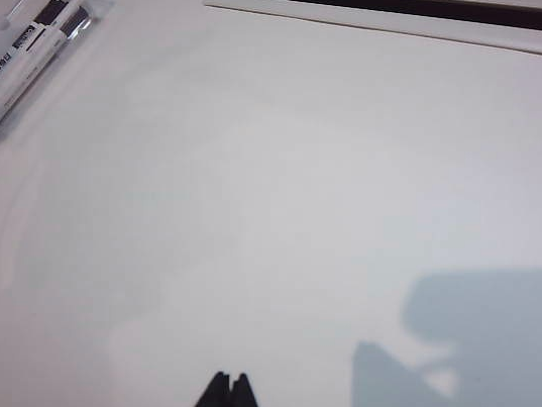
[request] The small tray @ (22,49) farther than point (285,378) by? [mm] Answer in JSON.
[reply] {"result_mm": 246}
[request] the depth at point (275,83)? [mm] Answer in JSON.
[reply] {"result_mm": 296}
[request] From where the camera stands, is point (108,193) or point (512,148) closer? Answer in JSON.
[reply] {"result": "point (512,148)"}
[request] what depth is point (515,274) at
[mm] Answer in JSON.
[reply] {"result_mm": 182}
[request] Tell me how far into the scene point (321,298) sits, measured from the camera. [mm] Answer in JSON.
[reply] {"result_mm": 213}
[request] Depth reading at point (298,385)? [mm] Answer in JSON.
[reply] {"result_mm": 199}
